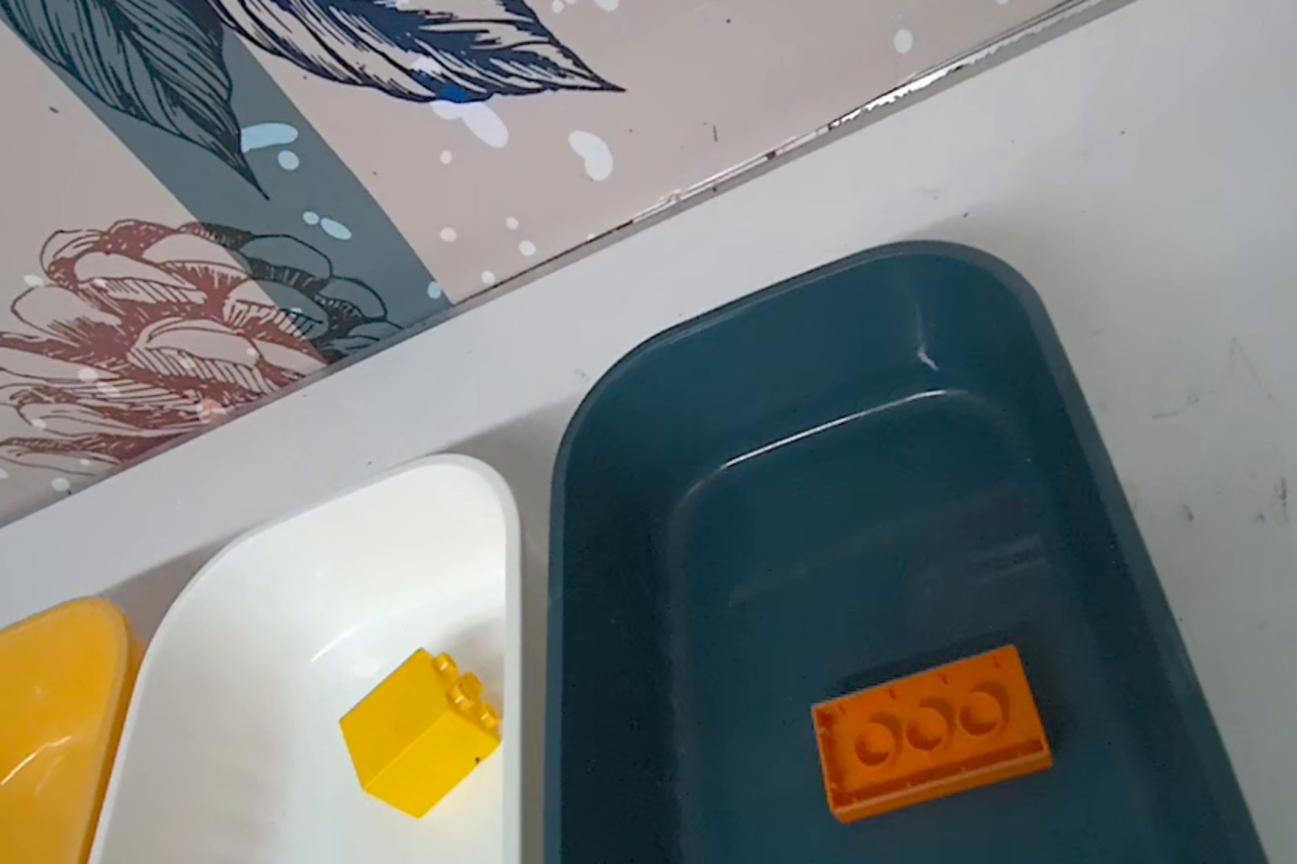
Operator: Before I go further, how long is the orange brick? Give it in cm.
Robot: 6.3
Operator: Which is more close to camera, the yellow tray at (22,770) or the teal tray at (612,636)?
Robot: teal tray
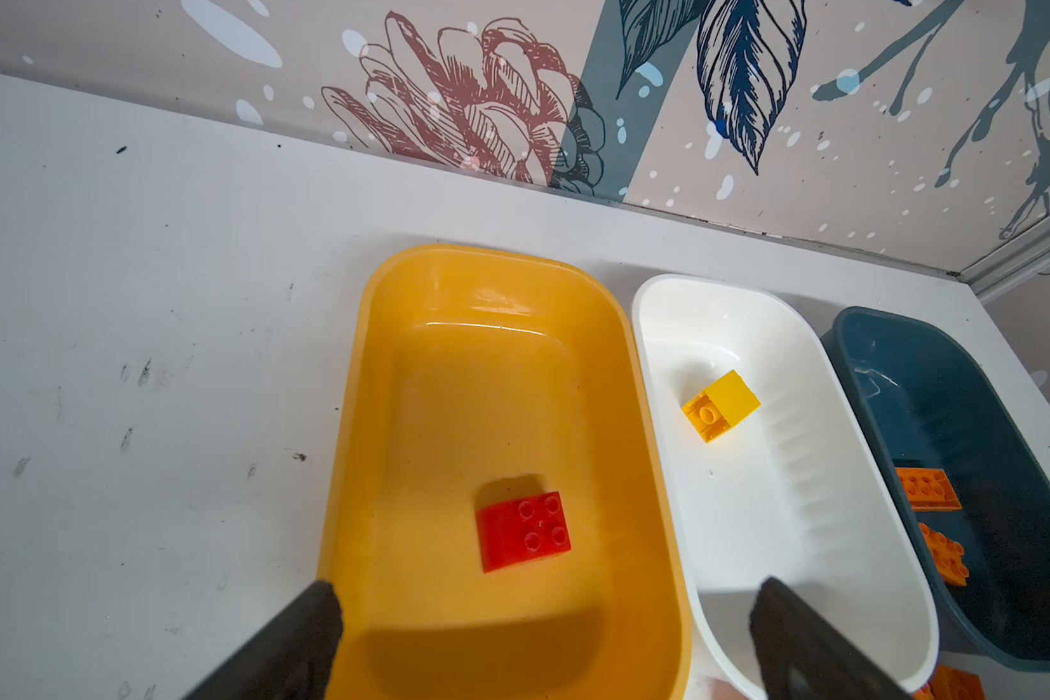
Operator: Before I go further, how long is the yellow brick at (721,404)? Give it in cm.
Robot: 4.8
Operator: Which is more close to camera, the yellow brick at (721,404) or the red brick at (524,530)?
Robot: red brick
